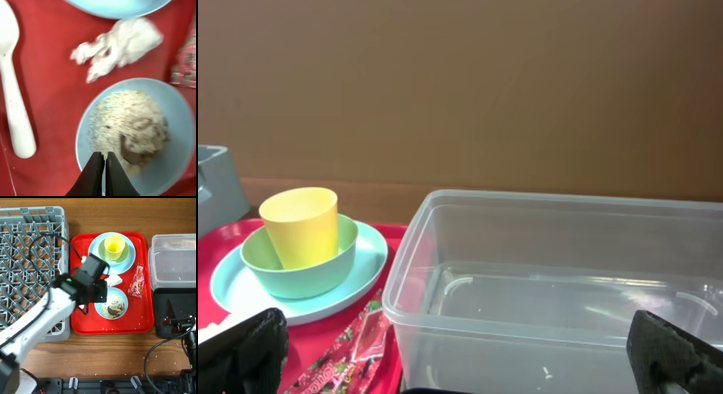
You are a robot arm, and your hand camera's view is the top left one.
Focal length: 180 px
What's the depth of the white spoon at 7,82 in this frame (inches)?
6.6 inches
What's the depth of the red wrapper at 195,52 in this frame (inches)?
8.4 inches
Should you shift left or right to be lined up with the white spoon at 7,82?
left
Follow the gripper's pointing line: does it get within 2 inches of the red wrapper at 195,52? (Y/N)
N
